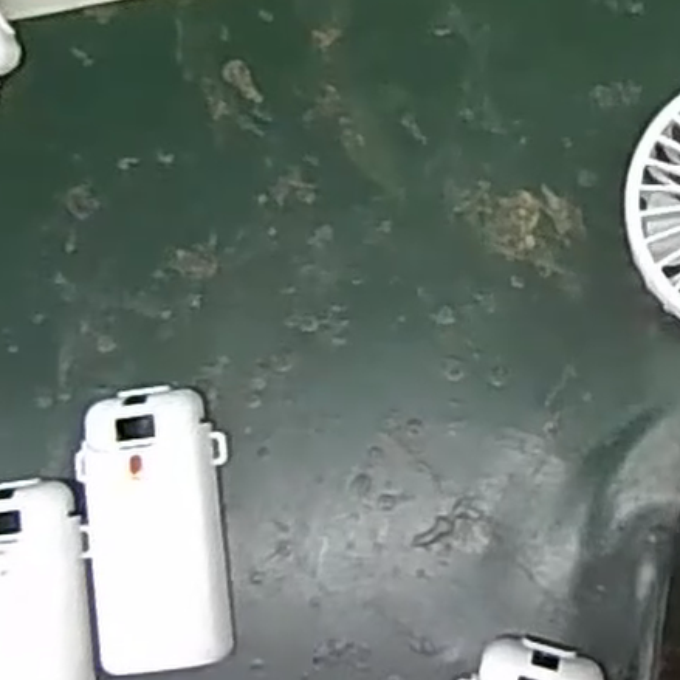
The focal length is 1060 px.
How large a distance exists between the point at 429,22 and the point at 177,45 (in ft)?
0.309

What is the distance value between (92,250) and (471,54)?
15.5 cm

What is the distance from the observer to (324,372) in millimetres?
379

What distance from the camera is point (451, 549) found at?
1.188 ft

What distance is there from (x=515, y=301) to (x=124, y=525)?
15.5 cm

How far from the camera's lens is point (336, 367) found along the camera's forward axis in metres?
0.378

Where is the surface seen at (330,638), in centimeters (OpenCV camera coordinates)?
(-0.2, 10.1, 36.7)

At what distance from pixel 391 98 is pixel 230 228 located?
75 mm

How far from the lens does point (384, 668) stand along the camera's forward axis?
0.364m

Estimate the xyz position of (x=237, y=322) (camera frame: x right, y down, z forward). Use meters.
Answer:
(-0.035, -0.006, 0.388)

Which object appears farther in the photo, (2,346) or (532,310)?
(2,346)

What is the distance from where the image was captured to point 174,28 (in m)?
0.403

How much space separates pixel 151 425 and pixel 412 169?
0.127 m

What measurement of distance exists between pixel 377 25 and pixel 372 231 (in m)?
0.076

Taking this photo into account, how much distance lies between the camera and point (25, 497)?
1.275ft

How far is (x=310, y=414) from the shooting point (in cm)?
37.9

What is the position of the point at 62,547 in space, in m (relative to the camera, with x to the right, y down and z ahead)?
(-0.093, 0.071, 0.385)

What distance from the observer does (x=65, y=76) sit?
413 mm

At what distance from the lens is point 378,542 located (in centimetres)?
36.8

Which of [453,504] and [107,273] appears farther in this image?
[107,273]
